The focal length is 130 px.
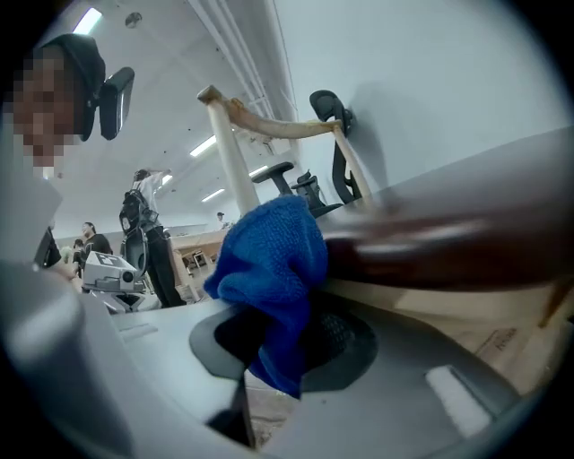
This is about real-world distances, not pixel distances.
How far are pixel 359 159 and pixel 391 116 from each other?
498 mm

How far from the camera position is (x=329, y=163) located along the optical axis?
5.546 ft

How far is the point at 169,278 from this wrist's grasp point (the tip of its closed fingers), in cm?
159.8

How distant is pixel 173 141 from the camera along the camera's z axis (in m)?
2.610

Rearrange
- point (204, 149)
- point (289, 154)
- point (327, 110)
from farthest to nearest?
point (289, 154)
point (204, 149)
point (327, 110)

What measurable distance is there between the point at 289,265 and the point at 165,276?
1610 millimetres

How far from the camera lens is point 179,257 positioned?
122.4 cm

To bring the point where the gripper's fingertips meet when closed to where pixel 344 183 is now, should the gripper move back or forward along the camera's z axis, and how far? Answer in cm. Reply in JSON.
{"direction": "forward", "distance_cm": 51.8}

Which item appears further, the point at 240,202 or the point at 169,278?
the point at 169,278

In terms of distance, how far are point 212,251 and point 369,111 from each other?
2.828 metres

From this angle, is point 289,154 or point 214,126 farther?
point 289,154

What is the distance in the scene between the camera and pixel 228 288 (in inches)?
3.00

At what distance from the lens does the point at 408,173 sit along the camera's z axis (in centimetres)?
49.9

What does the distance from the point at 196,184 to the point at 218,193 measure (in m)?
0.980

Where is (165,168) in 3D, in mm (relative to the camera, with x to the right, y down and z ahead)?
(-3807, -1823, 3234)

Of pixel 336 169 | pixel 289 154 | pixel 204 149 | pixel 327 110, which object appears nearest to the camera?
pixel 336 169

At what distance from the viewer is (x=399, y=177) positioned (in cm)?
57.9

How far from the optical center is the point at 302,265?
0.081 metres

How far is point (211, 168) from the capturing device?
4.419 meters

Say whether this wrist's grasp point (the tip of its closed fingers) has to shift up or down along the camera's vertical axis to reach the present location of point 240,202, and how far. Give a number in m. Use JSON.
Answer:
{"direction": "up", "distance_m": 0.081}

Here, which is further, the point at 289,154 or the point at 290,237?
the point at 289,154

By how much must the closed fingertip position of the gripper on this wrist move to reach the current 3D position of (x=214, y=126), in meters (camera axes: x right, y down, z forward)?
(-0.096, -0.196, 0.050)

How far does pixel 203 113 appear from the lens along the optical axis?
234.7 centimetres

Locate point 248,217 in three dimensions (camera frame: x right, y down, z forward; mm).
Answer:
(-23, -5, 81)

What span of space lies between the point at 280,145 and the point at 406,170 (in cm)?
421.0

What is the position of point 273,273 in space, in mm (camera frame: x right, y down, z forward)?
(-7, 27, 74)

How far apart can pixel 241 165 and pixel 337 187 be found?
561 millimetres
